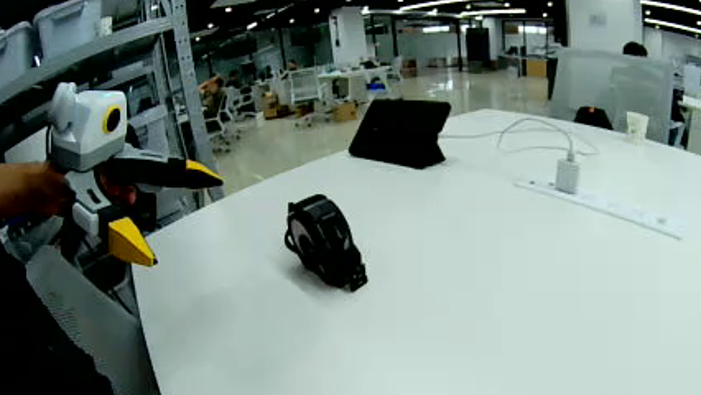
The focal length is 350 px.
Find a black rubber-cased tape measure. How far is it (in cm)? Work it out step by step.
Location: (318, 229)
Endpoints: (303, 201), (339, 287)
Apparent span = √((339 - 303)² + (287 - 201)²) = 93 px
True span ≈ 9.9 cm
Distance = focal length × true span / apparent span = 350 × 9.9 / 93 = 37.3 cm
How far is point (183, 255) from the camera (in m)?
0.46
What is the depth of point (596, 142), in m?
0.76
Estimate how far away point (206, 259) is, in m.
0.45
